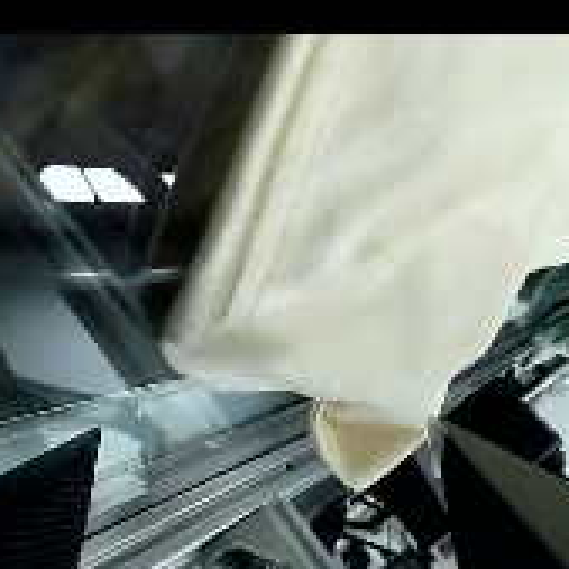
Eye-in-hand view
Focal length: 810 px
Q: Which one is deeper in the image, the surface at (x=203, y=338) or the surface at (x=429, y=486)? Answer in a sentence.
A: Of the surface at (x=429, y=486) and the surface at (x=203, y=338), the more remote from the camera is the surface at (x=429, y=486).
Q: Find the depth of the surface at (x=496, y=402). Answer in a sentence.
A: The surface at (x=496, y=402) has a depth from the camera of 64.5 cm.
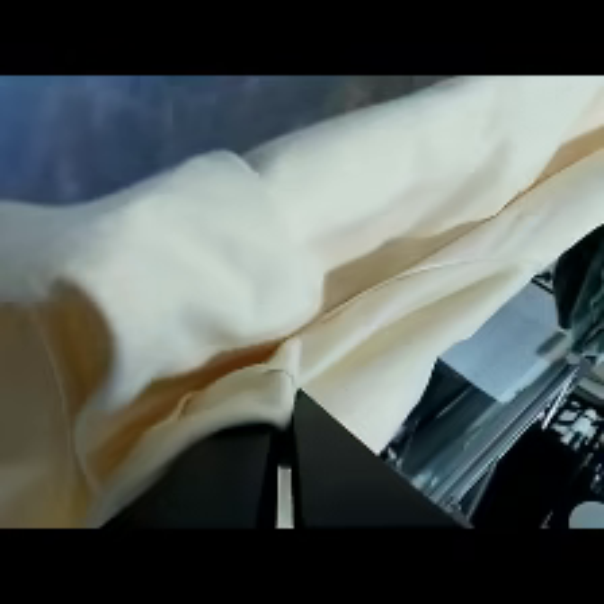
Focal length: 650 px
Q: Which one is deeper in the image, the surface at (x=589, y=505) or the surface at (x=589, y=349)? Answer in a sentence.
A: Of the surface at (x=589, y=349) and the surface at (x=589, y=505), the more remote from the camera is the surface at (x=589, y=349).
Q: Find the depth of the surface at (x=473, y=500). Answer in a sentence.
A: The surface at (x=473, y=500) has a depth from the camera of 75.0 cm.
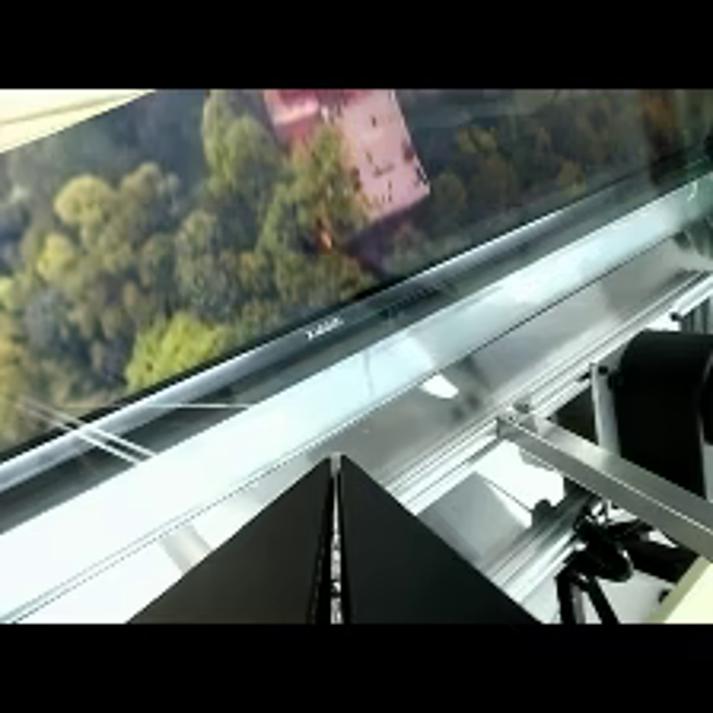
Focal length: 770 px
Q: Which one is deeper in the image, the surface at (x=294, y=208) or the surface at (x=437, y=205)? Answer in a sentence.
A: Of the surface at (x=437, y=205) and the surface at (x=294, y=208), the more remote from the camera is the surface at (x=437, y=205).
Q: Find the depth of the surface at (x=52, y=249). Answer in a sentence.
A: The surface at (x=52, y=249) has a depth from the camera of 34.9 cm.
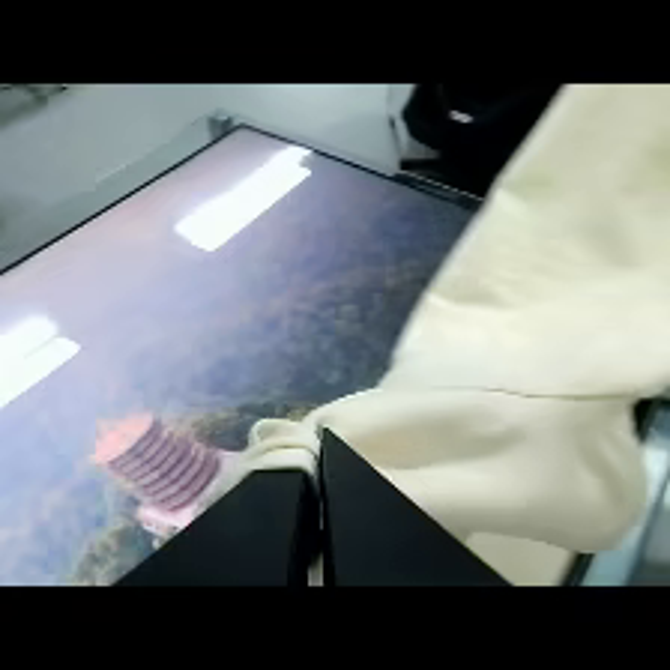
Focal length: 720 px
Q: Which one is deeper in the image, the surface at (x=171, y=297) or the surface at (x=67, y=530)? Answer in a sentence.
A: Of the surface at (x=67, y=530) and the surface at (x=171, y=297), the more remote from the camera is the surface at (x=171, y=297).
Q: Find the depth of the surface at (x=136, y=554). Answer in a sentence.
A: The surface at (x=136, y=554) has a depth from the camera of 78.8 cm.
